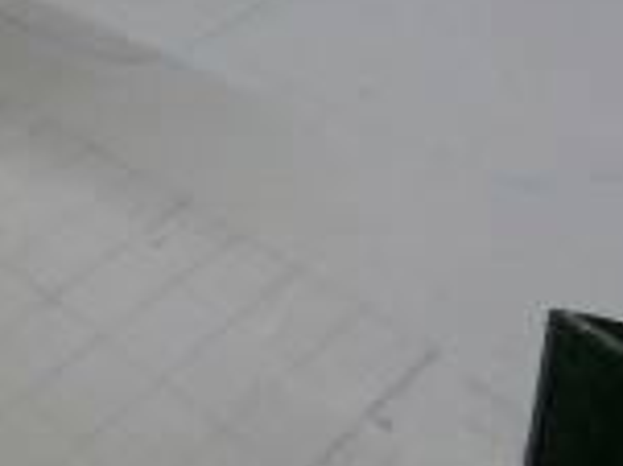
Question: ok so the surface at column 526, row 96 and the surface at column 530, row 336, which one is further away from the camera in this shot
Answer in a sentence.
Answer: Between the surface at column 526, row 96 and the surface at column 530, row 336, the greater distance from the camera belongs to the surface at column 526, row 96.

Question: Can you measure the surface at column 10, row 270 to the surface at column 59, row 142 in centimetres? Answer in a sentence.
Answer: The vector from the surface at column 10, row 270 to the surface at column 59, row 142 has a length of 5.5 cm.

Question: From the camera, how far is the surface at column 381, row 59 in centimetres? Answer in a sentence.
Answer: The range from the camera to the surface at column 381, row 59 is 29.6 cm.

